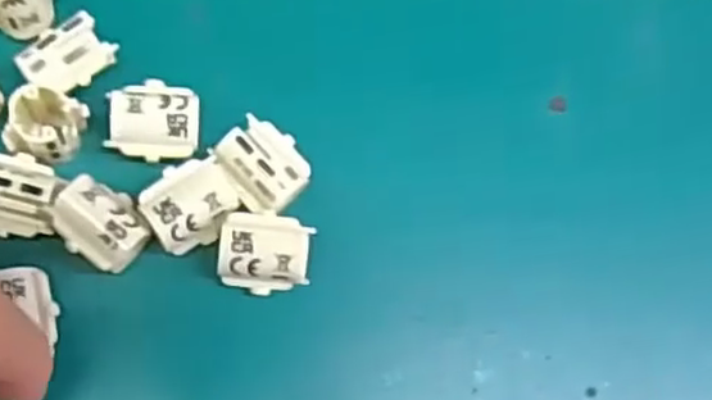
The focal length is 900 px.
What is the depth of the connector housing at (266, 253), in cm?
22.1
